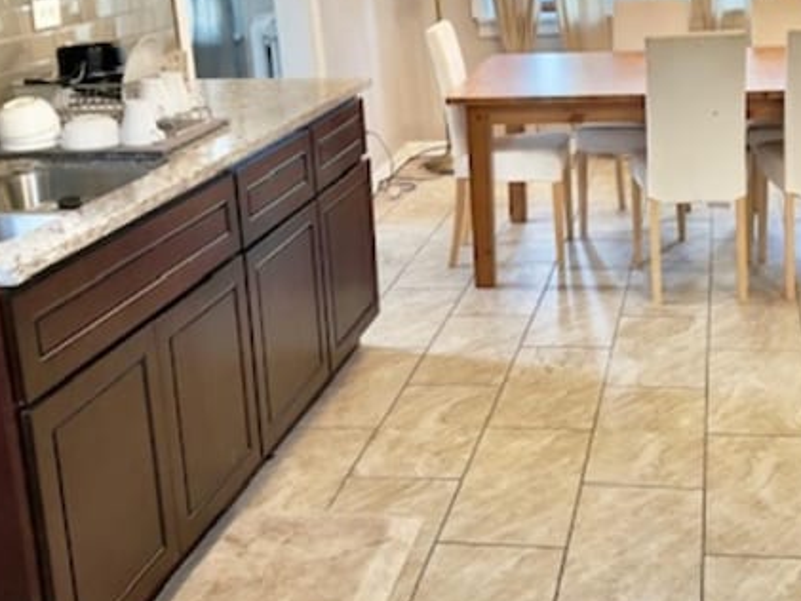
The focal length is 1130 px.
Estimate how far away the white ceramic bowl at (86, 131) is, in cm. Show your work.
Endpoints: (61, 132), (119, 130)
Real size: about 13.9 cm
Apparent size = sqrt((119 - 61)^2 + (132 - 130)^2) = 58 px
Distance = focal length * real size / apparent size = 1130 * 13.9 / 58 = 270.8 cm
